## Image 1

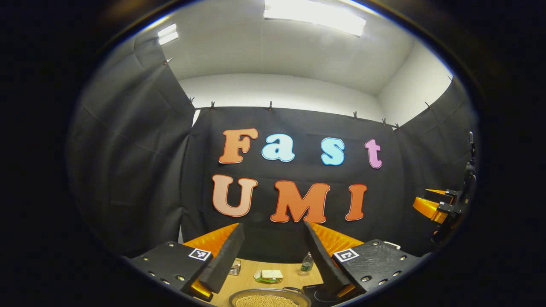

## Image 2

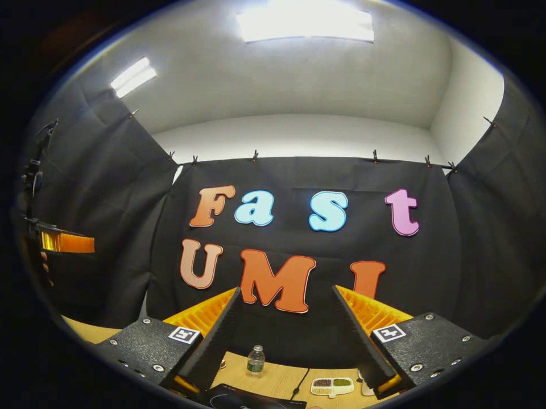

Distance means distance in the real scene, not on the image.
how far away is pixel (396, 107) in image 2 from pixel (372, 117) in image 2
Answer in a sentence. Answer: The estimated distance from pixel (396, 107) in image 2 to pixel (372, 117) in image 2 is 40.0 cm.
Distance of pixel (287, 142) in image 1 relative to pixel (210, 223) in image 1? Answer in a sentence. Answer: The 3D distance between pixel (210, 223) in image 1 and pixel (287, 142) in image 1 comes to 66.3 cm.
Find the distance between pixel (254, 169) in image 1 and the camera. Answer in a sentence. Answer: Pixel (254, 169) in image 1 sits 67.3 cm from the camera.
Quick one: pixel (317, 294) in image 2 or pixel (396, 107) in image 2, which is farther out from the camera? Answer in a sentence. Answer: Between pixel (396, 107) in image 2 and pixel (317, 294) in image 2, the object deeper in the scene is pixel (396, 107) in image 2.
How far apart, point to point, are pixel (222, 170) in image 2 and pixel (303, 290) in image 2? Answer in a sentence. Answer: Measured point to point, pixel (222, 170) in image 2 and pixel (303, 290) in image 2 are 91.8 cm apart.
